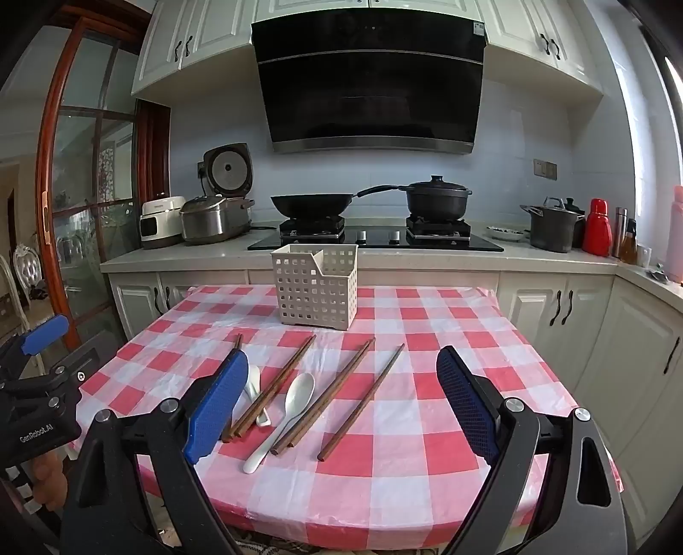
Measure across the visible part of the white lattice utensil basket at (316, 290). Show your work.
True size ≈ 16.3 cm
Edge pixels: (314, 244), (314, 326)
Size in pixels = 326 − 244 = 82 px
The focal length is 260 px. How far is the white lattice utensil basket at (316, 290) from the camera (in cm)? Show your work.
Distance = focal length × true size / size in pixels = 260 × 16.3 / 82 = 51.7 cm
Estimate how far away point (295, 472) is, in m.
0.211
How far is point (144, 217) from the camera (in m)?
0.913
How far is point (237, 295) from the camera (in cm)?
67.1
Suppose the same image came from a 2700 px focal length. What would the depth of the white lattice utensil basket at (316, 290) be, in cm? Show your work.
Distance = focal length × true size / size in pixels = 2700 × 16.3 / 82 = 536.7 cm
